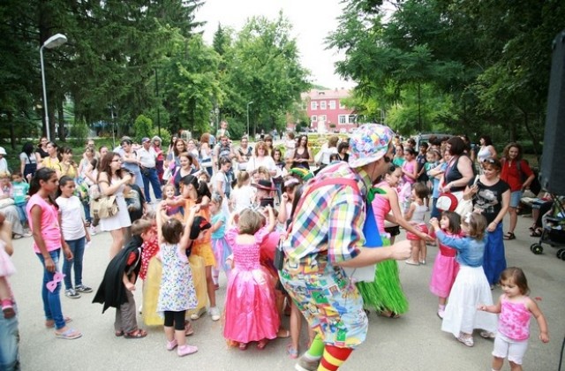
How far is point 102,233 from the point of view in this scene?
8.27 m

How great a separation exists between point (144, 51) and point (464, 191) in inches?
663

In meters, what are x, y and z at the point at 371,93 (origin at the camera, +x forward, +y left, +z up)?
(13.81, -3.13, 3.26)

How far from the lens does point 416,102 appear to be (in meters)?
25.7

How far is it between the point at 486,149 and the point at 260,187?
18.4 feet

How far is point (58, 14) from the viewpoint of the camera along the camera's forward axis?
15484 millimetres

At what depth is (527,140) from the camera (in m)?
23.8

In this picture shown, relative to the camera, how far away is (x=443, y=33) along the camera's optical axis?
432 inches

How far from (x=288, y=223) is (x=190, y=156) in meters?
2.92

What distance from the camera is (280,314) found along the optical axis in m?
4.23

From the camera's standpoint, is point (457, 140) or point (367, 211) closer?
point (367, 211)

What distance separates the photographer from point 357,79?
40.9 ft

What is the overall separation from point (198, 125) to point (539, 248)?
33129mm

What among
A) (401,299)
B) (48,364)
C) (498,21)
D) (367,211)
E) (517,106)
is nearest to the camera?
(367,211)

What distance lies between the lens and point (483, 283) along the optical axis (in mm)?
3891

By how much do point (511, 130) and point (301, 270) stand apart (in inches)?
609

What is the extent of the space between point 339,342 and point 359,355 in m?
1.28

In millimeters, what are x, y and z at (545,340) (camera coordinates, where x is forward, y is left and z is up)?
(2943, -1976, -1166)

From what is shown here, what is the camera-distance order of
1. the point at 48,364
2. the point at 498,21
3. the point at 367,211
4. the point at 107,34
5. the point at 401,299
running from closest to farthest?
1. the point at 367,211
2. the point at 48,364
3. the point at 401,299
4. the point at 498,21
5. the point at 107,34

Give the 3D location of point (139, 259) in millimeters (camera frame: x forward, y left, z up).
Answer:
(4078, 1495, -768)

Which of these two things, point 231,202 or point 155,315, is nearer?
point 155,315

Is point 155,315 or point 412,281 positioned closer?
point 155,315

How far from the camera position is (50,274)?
3.97 metres
